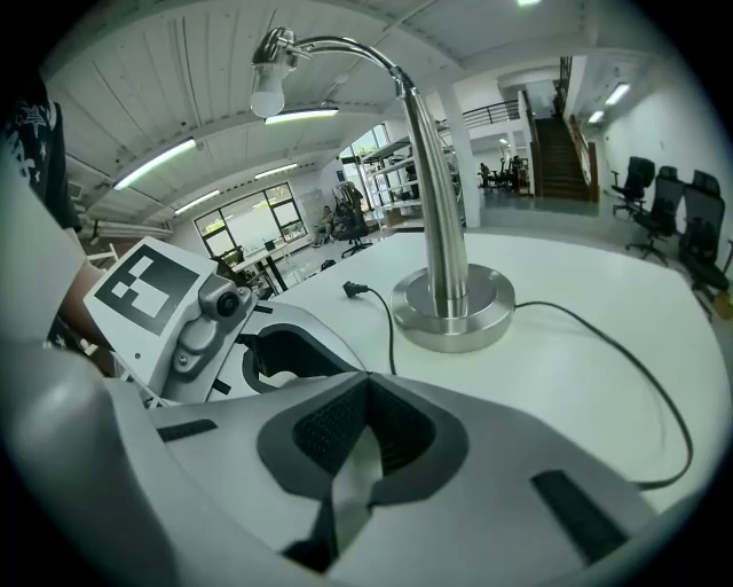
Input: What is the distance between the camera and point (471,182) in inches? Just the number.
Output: 92.2
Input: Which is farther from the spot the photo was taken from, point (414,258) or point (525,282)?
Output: point (414,258)
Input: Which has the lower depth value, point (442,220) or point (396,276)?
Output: point (442,220)
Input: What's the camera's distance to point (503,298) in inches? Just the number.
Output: 6.0
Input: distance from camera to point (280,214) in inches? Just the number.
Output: 215.7
